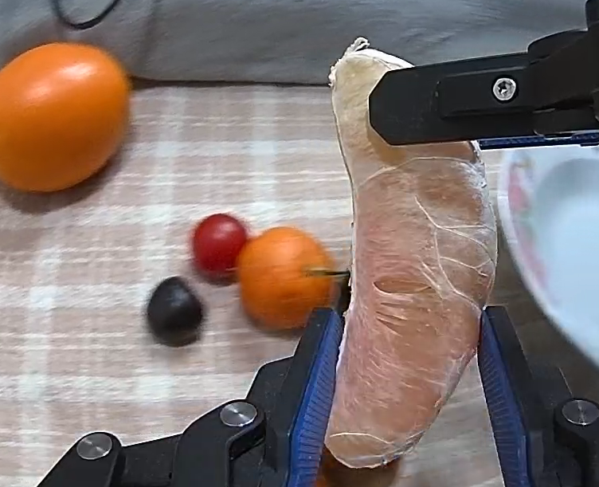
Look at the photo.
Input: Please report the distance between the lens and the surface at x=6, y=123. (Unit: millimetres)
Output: Around 171 millimetres.
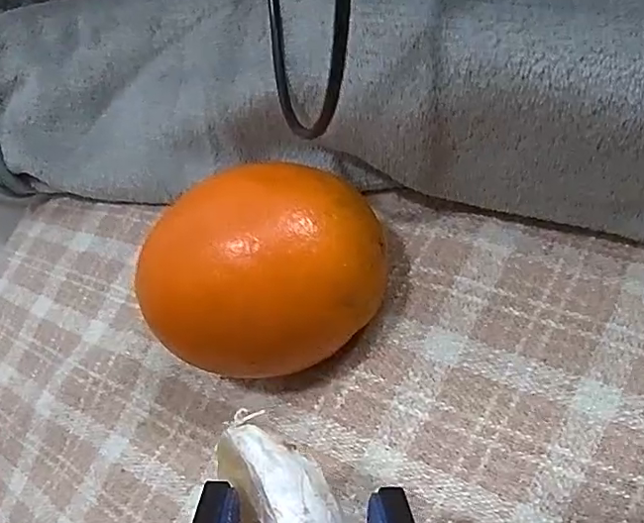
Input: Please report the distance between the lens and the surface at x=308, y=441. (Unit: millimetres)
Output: Around 183 millimetres.
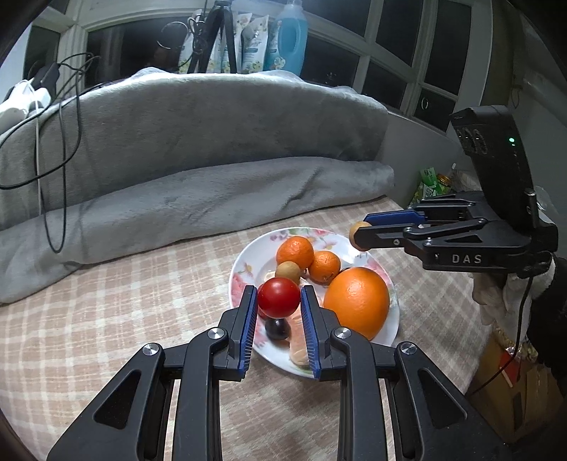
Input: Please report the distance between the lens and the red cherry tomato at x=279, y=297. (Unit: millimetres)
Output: Around 121 millimetres.
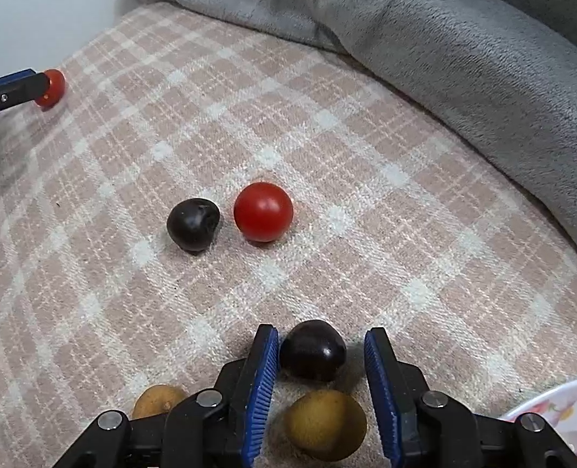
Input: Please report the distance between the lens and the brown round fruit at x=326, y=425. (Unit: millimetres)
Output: Around 96 millimetres.
